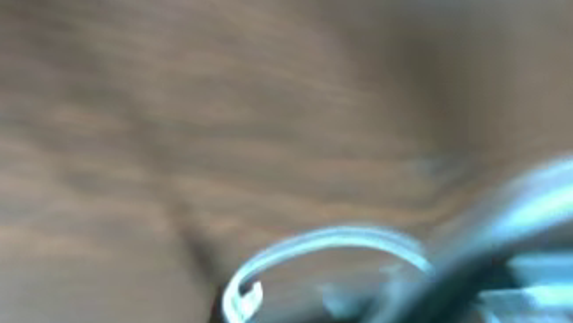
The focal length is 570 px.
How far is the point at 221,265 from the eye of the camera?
26.6 centimetres

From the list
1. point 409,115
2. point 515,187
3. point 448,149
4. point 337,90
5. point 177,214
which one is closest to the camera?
point 177,214

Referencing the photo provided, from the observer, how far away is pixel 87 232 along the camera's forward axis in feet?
0.725

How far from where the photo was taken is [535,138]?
1.687ft

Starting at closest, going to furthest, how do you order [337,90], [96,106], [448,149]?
[96,106], [337,90], [448,149]

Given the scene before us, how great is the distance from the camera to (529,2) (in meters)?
0.495

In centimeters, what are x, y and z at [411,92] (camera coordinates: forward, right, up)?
(37.1, 8.2, 4.4)

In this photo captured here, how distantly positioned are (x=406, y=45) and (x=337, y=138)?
8.8 centimetres

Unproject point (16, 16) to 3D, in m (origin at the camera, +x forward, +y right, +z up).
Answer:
(0.204, -0.091, 0.048)

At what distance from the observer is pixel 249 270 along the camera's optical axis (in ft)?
0.911

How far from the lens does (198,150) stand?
256 mm

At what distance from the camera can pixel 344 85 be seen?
32.4 cm

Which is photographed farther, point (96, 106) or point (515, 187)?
point (515, 187)

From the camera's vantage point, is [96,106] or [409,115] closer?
[96,106]

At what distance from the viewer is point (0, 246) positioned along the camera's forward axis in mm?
200

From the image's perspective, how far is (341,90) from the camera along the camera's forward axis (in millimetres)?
321

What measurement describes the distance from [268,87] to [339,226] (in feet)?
0.301

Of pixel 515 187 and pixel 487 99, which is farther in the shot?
pixel 515 187

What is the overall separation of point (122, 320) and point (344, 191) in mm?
145

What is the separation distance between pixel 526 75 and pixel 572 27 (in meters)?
0.124

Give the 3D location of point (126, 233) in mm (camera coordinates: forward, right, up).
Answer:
(232, -64, -29)

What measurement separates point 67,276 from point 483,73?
0.342 metres
